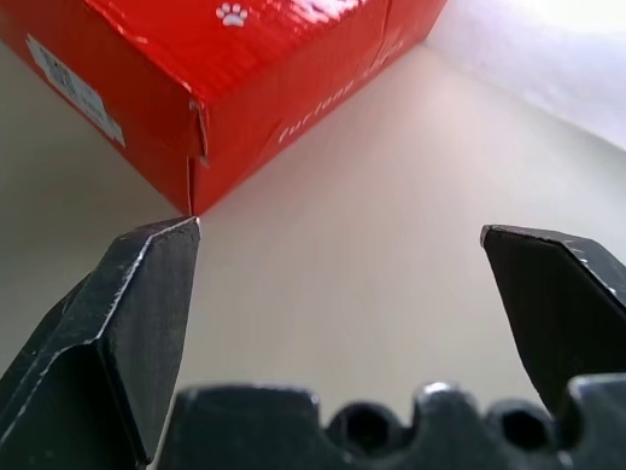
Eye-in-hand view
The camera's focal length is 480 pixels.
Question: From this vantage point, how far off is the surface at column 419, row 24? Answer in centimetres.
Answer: 26.0 centimetres from the camera.

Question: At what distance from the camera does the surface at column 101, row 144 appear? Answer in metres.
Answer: Its depth is about 0.206 metres.

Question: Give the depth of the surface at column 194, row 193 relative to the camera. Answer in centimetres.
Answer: Roughly 17.7 centimetres from the viewpoint.

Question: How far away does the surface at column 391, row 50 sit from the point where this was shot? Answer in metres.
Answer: Maybe 0.250 metres.

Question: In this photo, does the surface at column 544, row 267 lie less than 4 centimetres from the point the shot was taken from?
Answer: nope

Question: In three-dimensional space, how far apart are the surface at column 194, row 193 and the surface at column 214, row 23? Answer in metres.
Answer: Close to 0.061 metres.

